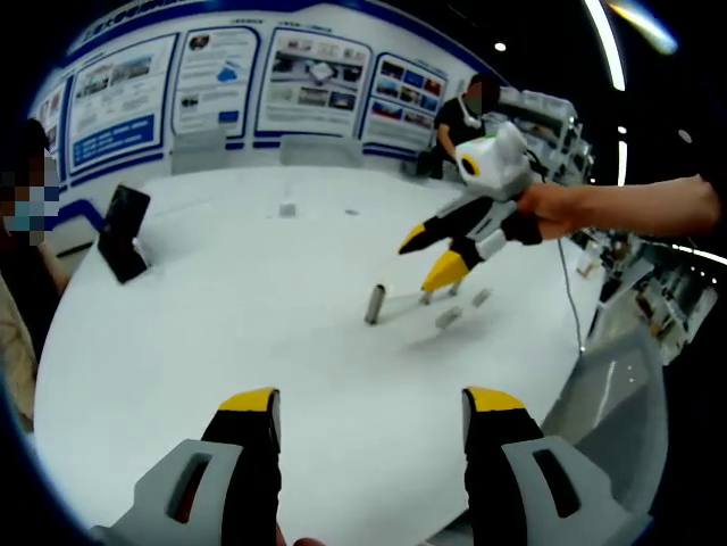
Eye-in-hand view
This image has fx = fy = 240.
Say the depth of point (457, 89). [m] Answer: Its depth is about 2.124 m.
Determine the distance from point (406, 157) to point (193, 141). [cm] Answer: 220.5 cm or so.
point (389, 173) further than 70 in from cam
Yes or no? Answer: no
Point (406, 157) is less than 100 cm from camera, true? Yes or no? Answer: no
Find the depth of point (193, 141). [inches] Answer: Looks like 49.1 in.
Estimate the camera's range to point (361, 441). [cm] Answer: Somewhere near 18.3 cm.
